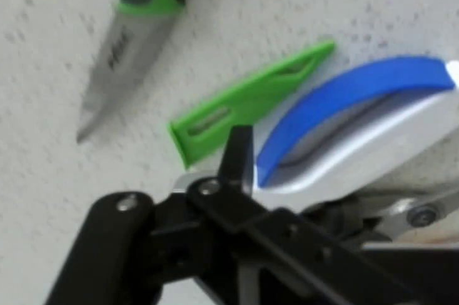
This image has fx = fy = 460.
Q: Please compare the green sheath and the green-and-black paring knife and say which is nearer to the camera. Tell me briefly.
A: The green-and-black paring knife is nearer the lens.
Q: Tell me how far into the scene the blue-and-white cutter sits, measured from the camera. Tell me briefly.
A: Around 22.7 cm.
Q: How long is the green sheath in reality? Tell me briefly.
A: 9.6 cm, roughly.
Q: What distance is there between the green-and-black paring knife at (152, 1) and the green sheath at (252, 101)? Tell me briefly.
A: They're about 6.9 cm apart.
